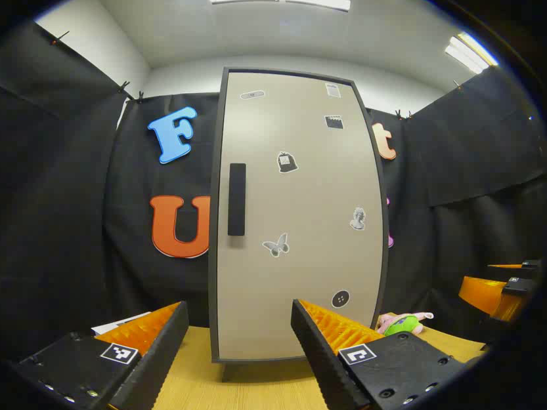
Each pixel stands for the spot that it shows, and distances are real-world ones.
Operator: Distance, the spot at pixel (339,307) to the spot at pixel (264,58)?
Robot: Around 2.119 m, point to point.
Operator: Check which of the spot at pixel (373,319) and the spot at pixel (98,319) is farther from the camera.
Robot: The spot at pixel (98,319) is further.
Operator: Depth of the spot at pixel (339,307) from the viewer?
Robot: The spot at pixel (339,307) sits about 0.388 m away.
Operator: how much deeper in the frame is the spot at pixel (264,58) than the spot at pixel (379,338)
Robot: Approximately 1.429 m.
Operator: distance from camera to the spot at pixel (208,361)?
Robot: Roughly 0.439 m from the viewpoint.
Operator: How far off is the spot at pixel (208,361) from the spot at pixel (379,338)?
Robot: Approximately 0.634 m.
